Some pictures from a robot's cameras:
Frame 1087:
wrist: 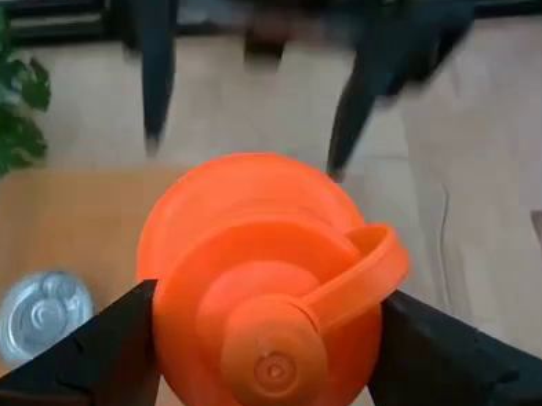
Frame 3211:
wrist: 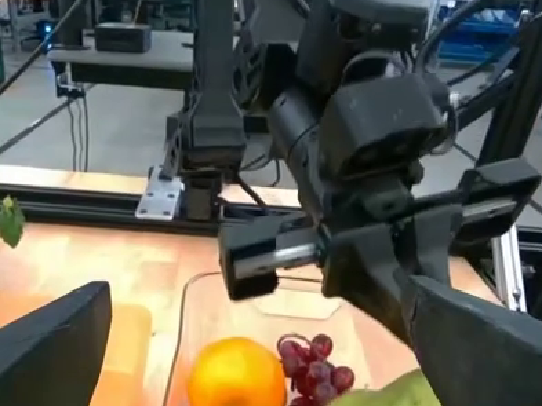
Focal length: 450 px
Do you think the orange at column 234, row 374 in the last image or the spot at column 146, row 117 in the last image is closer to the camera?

the orange at column 234, row 374 in the last image

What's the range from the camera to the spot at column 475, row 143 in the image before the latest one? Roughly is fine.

46 cm

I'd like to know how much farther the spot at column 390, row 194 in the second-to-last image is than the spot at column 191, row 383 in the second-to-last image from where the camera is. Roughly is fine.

35 cm

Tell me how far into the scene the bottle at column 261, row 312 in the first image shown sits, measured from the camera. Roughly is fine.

8 cm

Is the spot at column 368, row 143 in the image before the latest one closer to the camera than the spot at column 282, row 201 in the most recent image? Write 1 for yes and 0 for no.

1

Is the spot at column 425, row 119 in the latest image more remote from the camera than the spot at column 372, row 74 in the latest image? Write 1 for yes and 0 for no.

0

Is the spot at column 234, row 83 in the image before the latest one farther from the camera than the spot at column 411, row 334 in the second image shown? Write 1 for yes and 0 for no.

1

